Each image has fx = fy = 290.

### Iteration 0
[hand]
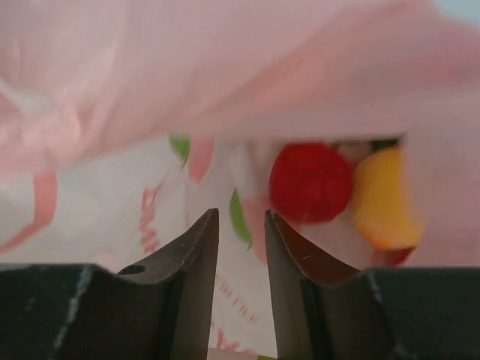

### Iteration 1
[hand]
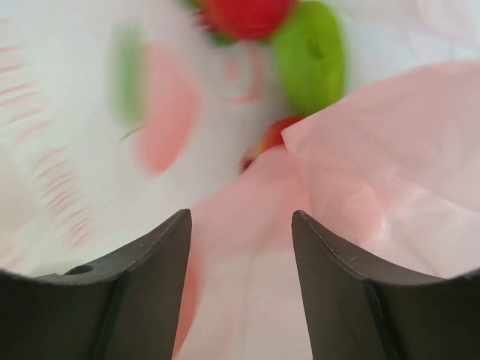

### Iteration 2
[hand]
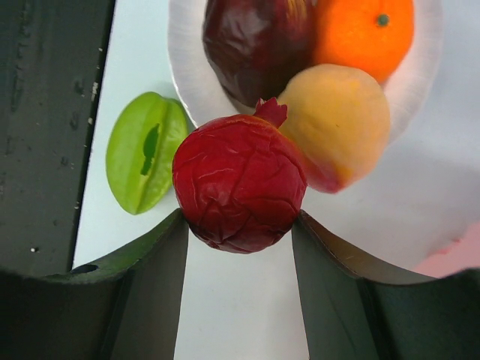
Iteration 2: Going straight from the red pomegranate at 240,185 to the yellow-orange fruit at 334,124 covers 7.8 centimetres.
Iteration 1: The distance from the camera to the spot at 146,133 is 25.7 centimetres.
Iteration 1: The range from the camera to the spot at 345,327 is 7.3 centimetres.
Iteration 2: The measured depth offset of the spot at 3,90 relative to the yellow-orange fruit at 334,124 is 7.1 centimetres.
